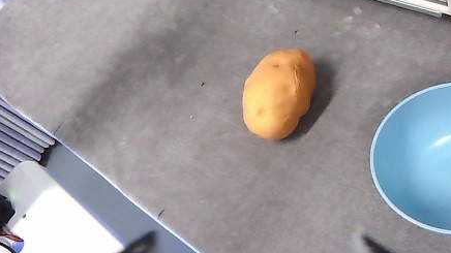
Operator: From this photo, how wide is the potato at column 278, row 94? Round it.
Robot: About 0.07 metres
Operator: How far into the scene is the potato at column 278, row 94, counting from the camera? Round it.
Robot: About 0.43 metres
